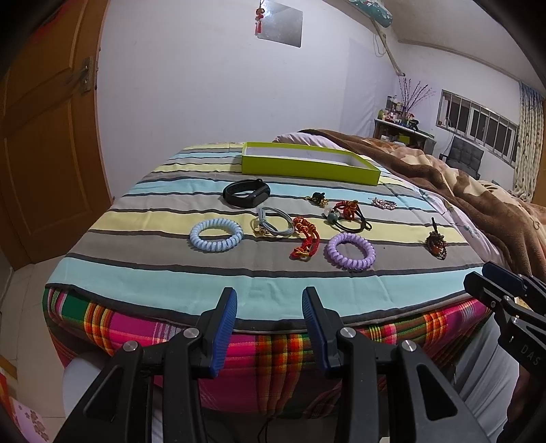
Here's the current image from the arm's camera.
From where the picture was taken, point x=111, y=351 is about ten centimetres away.
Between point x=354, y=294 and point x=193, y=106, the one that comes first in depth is point x=354, y=294.
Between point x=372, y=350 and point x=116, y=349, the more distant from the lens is point x=116, y=349.
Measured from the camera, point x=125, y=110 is eighty-five centimetres away.
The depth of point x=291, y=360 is twelve centimetres.
